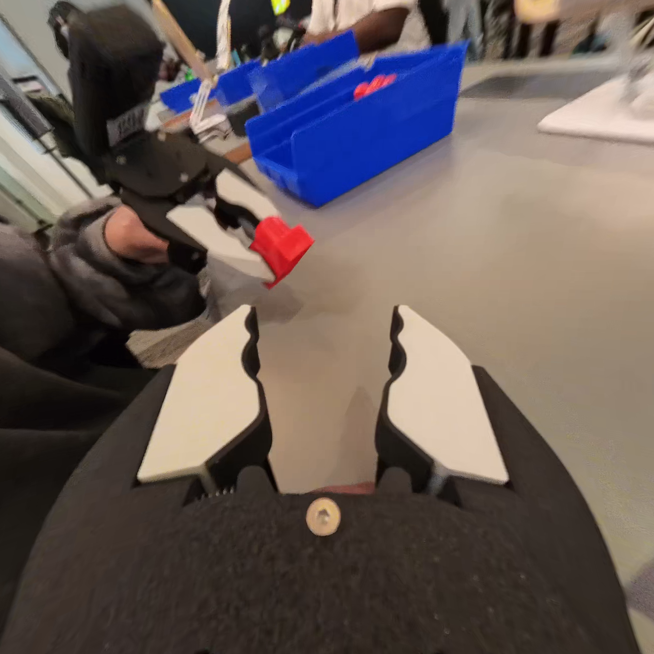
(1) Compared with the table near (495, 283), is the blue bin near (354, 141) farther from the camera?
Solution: Yep
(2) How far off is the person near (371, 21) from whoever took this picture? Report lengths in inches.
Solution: 37.9 in
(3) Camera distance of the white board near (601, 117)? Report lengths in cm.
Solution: 34.0 cm
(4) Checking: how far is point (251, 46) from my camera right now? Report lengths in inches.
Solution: 114.7 in
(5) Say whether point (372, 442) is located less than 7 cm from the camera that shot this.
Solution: Nope
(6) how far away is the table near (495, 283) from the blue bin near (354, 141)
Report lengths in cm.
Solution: 28.0 cm
